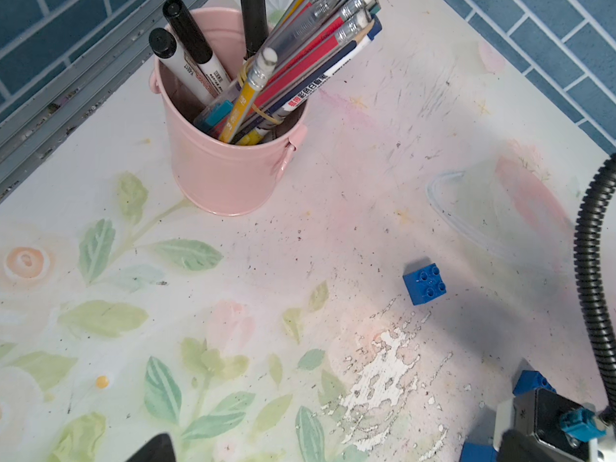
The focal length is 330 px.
The pen cup @ (228,157) sits 16.7cm from the gripper's fingertips.
